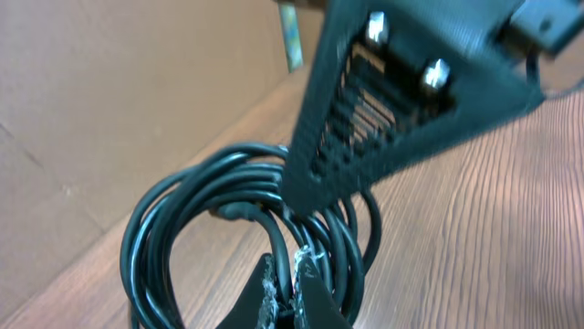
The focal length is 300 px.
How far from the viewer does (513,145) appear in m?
0.555

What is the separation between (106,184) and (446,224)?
1.959 ft

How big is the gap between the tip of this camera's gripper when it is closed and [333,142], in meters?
0.044

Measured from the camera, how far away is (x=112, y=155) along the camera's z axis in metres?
0.548

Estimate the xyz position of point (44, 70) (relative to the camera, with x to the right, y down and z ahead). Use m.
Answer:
(-0.367, -0.139, 0.433)

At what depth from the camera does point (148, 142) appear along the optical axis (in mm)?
599

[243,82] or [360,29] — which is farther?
[243,82]

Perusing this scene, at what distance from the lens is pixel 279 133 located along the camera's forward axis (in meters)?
0.710

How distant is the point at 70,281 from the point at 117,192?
165 millimetres

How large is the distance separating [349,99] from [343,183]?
28 millimetres

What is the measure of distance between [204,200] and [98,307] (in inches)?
18.49

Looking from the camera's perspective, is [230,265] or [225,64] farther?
[225,64]

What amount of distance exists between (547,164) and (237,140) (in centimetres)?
61.7

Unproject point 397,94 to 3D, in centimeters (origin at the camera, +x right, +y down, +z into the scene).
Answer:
(3.3, -2.2, 9.2)

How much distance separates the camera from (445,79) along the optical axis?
0.267 feet

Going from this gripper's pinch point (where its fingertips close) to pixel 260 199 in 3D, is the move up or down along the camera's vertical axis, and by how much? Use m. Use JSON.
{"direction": "up", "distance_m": 0.020}

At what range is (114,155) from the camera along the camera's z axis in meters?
0.551

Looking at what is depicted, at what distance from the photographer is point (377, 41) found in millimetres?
85

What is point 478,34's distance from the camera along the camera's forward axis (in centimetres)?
7.5

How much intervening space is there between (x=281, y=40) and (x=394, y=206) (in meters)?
0.609

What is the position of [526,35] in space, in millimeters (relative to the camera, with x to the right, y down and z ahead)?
(65, -36, 82)

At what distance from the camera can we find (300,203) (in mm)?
108

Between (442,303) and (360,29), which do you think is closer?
(360,29)

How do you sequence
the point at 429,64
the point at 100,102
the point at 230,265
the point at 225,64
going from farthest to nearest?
the point at 225,64, the point at 100,102, the point at 230,265, the point at 429,64

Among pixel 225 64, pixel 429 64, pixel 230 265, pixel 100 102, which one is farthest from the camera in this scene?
pixel 225 64

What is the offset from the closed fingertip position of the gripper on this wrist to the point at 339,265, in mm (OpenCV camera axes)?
(18, 3, 13)

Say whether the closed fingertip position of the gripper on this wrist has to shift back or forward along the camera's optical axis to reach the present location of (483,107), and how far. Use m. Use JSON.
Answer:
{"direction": "back", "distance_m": 0.017}
